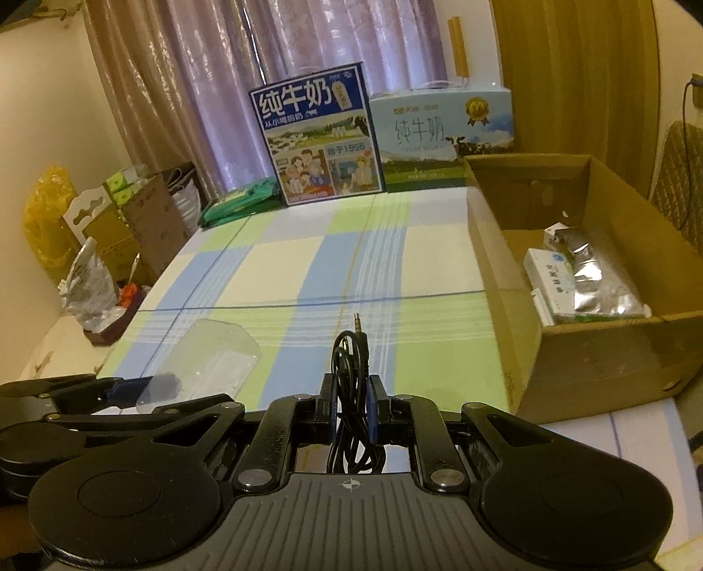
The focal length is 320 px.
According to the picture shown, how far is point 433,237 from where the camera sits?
510 millimetres

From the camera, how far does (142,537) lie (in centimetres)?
3.4

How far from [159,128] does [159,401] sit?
6.316 feet

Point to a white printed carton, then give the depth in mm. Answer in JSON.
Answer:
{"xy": [549, 272], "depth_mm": 344}

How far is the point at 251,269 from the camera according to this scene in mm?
558

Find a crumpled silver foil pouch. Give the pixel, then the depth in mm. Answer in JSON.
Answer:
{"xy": [593, 281], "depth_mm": 281}

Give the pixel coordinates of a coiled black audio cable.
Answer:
[352,374]

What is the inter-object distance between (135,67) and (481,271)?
202.4 cm

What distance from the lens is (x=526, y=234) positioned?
463 mm

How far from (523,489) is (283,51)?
5.536 feet

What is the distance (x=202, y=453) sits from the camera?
62 millimetres

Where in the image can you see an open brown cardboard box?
(497, 272)

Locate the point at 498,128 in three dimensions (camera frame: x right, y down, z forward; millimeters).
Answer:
(282, -335, 521)

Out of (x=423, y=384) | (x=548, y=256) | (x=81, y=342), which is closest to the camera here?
(x=423, y=384)

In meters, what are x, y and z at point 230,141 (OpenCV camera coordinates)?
(-0.634, -0.854, 1.505)

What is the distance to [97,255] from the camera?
1.002 meters

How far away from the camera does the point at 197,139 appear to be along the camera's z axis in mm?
1439

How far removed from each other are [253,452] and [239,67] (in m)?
1.711

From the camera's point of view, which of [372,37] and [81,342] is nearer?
[81,342]

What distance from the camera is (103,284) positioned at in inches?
40.06

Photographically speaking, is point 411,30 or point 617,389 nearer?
point 617,389
